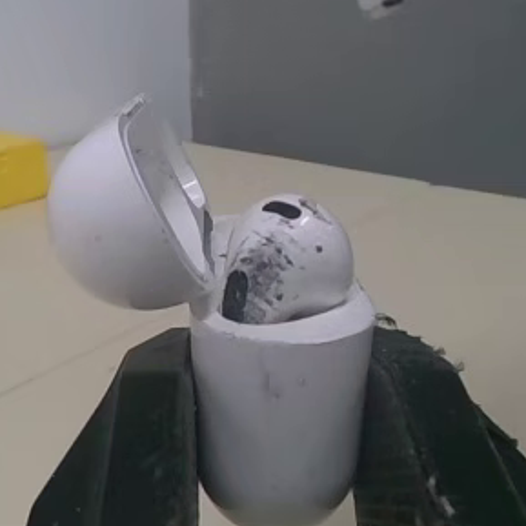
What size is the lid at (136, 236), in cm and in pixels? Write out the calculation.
Physical size: about 1.9 cm
Opposite edges: (89, 134), (168, 304)
Size in pixels = sqrt((168 - 89)^2 + (304 - 134)^2) = 187 px
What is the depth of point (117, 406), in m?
0.076
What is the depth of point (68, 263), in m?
0.076
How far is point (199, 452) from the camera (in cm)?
8.5
